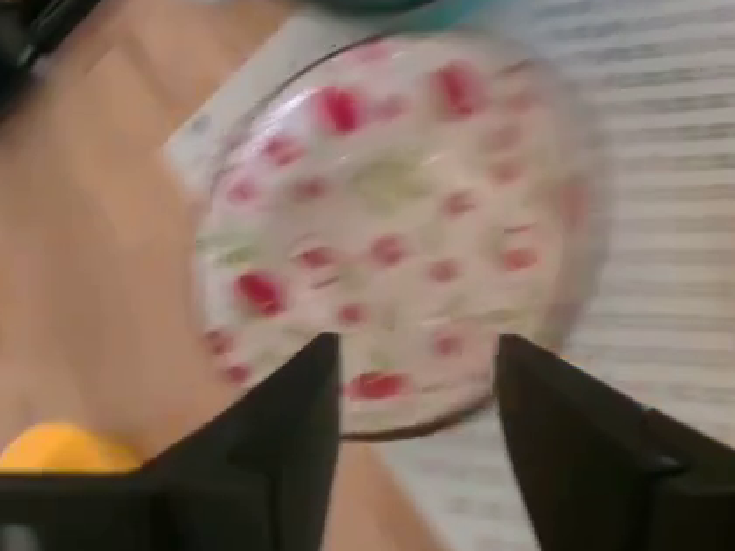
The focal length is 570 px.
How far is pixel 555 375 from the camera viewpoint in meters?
0.087

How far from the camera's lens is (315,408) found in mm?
80

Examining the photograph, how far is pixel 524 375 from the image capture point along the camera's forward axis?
9.2cm

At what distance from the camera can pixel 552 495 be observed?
0.272ft

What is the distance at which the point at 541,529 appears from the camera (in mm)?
87

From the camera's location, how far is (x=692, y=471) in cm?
6.1

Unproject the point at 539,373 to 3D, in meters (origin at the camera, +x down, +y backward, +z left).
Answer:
(0.015, -0.088, -0.027)

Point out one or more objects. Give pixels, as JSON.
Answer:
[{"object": "floral bowls", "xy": [391, 224]}]

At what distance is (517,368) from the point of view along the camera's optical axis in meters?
0.094

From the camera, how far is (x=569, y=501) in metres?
0.078

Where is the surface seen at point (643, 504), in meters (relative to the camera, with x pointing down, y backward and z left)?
(0.025, -0.062, -0.030)
